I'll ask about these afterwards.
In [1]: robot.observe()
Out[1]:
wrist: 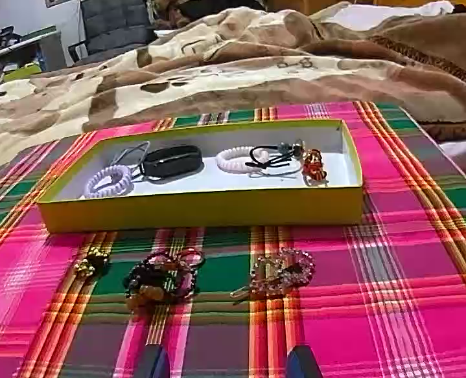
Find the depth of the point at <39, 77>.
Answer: 66.7 inches
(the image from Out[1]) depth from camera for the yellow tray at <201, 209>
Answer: 12.2 inches
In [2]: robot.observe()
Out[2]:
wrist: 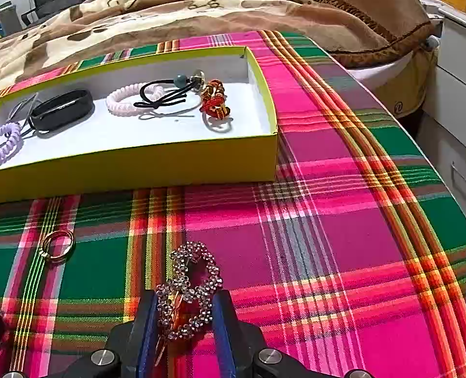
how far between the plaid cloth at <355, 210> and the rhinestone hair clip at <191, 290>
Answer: 4.0 inches
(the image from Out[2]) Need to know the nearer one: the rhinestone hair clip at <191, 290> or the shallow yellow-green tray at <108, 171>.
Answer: the rhinestone hair clip
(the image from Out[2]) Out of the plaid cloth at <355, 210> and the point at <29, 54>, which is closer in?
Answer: the plaid cloth at <355, 210>
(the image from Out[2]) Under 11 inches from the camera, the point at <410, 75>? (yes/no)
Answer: no
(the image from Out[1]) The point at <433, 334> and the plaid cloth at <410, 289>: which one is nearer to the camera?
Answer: the point at <433, 334>
